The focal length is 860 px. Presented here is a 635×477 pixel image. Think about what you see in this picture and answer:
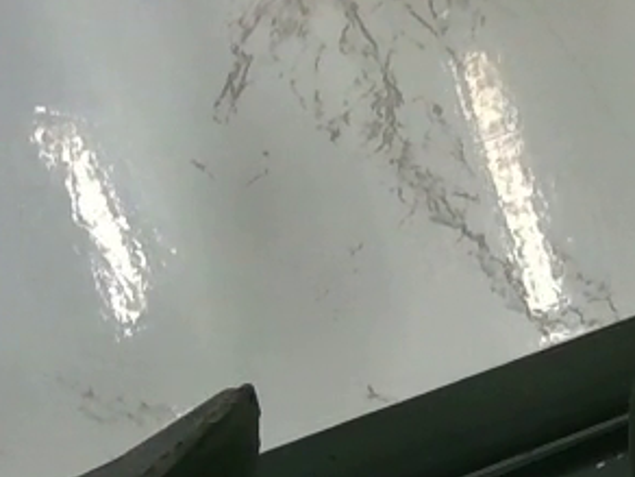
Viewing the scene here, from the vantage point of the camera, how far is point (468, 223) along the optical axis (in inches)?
9.30

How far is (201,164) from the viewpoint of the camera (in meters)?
0.230

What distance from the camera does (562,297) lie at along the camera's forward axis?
24.1cm

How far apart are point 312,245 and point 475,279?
47 mm

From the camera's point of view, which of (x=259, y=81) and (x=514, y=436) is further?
(x=514, y=436)

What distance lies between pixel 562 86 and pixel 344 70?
0.060 m

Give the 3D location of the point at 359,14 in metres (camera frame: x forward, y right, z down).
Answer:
(0.226, 0.012, -0.058)

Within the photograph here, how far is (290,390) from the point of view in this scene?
241 mm

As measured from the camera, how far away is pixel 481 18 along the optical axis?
0.228 meters

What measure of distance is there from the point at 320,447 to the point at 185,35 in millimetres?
117

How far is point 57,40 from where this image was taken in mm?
223

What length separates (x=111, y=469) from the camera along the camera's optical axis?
0.356 ft

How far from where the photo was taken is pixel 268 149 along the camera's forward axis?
23.0 centimetres

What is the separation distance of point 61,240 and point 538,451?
14.8cm

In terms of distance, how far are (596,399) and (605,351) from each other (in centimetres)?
1.6

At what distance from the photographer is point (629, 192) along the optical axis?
0.238m

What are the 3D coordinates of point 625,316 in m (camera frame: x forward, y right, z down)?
(0.244, 0.092, 0.023)

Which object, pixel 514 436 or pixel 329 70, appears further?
pixel 514 436

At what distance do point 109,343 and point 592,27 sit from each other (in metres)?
0.156

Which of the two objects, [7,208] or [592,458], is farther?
[592,458]

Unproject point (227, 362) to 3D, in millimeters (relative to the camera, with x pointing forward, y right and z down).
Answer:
(238, -24, 34)
